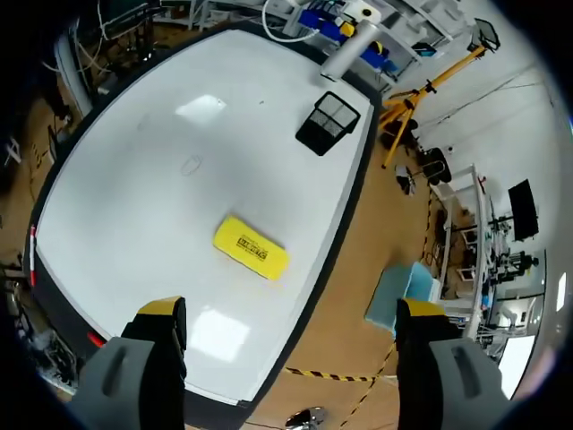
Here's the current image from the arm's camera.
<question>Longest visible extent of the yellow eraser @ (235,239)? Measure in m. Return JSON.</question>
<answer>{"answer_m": 0.110}</answer>
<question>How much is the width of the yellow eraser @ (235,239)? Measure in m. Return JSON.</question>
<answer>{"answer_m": 0.048}</answer>
